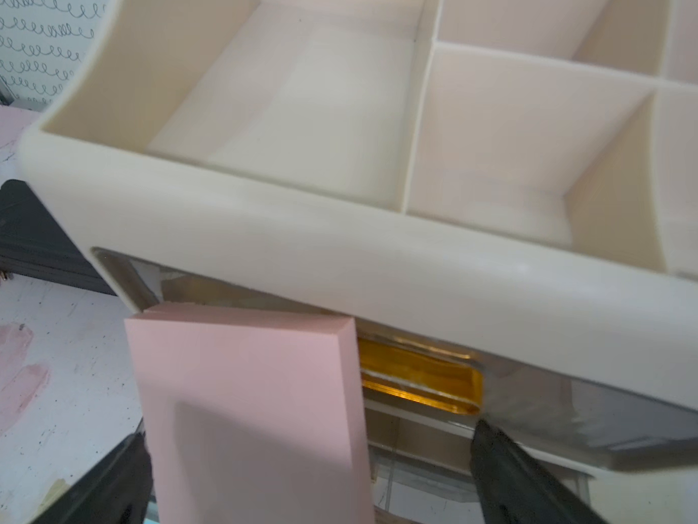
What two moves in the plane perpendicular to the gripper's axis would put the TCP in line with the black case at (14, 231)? left by 259 mm, down by 27 mm
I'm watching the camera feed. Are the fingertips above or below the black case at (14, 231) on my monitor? below
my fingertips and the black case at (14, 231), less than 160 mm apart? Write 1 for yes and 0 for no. 0
